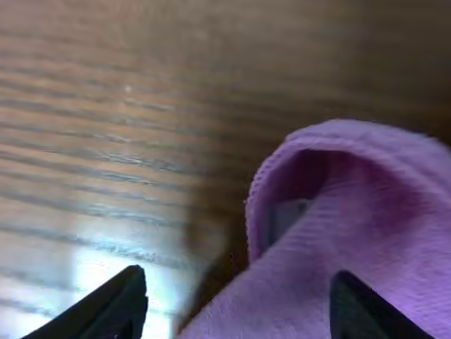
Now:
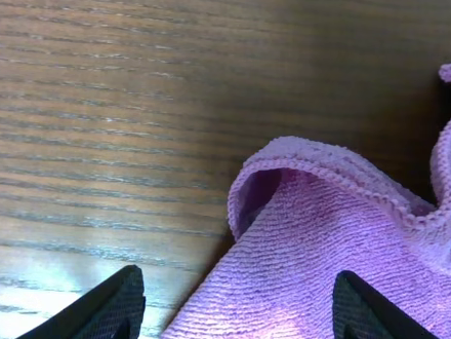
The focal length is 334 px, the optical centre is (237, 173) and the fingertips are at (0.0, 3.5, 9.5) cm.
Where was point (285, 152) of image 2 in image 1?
[348, 132]
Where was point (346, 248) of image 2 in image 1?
[411, 266]
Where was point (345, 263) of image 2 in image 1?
[407, 285]
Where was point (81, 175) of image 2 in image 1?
[92, 153]
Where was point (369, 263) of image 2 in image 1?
[437, 287]
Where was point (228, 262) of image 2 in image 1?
[256, 270]
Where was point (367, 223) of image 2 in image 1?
[439, 236]
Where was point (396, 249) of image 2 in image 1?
out of view
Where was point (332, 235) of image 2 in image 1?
[394, 252]
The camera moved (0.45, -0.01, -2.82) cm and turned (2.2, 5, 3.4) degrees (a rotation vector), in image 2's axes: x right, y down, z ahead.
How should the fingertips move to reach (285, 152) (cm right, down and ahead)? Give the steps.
Same point in image 1: (348, 132)
Lens distortion: small
With the camera's turn undone = (348, 132) rotated by (-2.2, -5, -3.4) degrees = (314, 140)
Disparity in x = 314 - 285 = 29 px
Pixels from centre = 314 - 237 = 77 px
Depth = (focal length * move right - pixels from centre * move ahead) / disparity = (334 * 0.45 - 77 * (-2.82)) / 29 = (150.3 - (-217.14)) / 29 = 367.44 / 29 = 12.7 cm
Right of the camera = (x - centre x) * depth / focal length = (285 - 237) * 12.7 / 334 = 1.8 cm
Down from the camera = (y - centre y) * depth / focal length = (152 - 173) * 12.7 / 334 = -0.8 cm
From the fingertips = (right, down, depth) - fingertips = (1.8, -0.8, 12.7) - (0.0, 3.5, 9.5) = (1.8, -4.3, 3.2) cm
Between the fingers? no
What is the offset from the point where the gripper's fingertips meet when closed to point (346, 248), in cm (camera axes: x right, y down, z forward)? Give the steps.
Same point in image 1: (411, 266)
Lens distortion: small
With the camera's turn undone = (411, 266) rotated by (-2.2, -5, -3.4) degrees = (382, 266)
Disparity in x = 382 - 346 = 36 px
Pixels from centre = 382 - 237 = 145 px
Depth = (focal length * move right - pixels from centre * move ahead) / disparity = (334 * 0.45 - 145 * (-2.82)) / 36 = (150.3 - (-408.9)) / 36 = 559.2 / 36 = 15.5 cm
Right of the camera = (x - centre x) * depth / focal length = (346 - 237) * 15.5 / 334 = 5.1 cm
Down from the camera = (y - centre y) * depth / focal length = (248 - 173) * 15.5 / 334 = 3.5 cm
From the fingertips = (right, down, depth) - fingertips = (5.1, 3.5, 15.5) - (0.0, 3.5, 9.5) = (5.1, 0.0, 6.0) cm
Between the fingers? no
